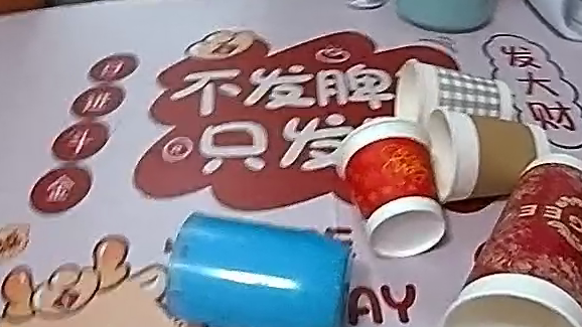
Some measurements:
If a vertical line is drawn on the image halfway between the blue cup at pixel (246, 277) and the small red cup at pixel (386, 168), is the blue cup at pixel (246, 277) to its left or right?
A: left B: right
A
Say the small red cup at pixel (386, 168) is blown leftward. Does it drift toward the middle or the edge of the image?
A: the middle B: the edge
A
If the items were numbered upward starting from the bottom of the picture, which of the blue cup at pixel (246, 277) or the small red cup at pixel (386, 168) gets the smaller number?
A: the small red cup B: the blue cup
B
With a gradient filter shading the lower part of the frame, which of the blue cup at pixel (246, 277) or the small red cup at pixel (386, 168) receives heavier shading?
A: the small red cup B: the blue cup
B
